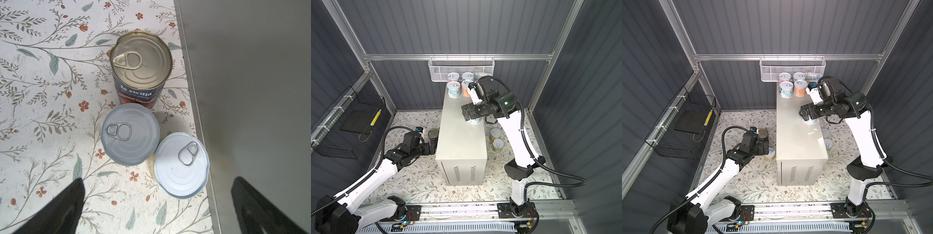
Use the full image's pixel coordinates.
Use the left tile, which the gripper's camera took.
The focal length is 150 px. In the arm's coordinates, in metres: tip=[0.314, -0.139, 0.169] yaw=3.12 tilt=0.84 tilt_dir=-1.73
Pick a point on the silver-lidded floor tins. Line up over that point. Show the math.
Silver-lidded floor tins: at (130, 134)
Spot straight below the gripper: (141, 172)
Error right in the picture ≈ -0.019 m
Error up in the picture ≈ 0.045 m
Picture right, in the arm's axes = (cos(yaw), sin(yaw)) = (cos(3.12), sin(3.12)) = (-1.000, 0.022)
Picture up, in the arm's axes = (-sin(yaw), cos(yaw)) = (-0.022, -1.000)
Move = error right × picture right + error up × picture up = -0.019 × (-1.000, 0.022) + 0.045 × (-0.022, -1.000) = (0.018, -0.045) m
New position = tip + move = (0.314, -0.139) + (0.018, -0.045) = (0.332, -0.184) m
Length of the move = √(0.018² + (-0.045)²) = 0.048 m
Lined up before moving (within 0.02 m)? 0.048 ≥ 0.02, so no
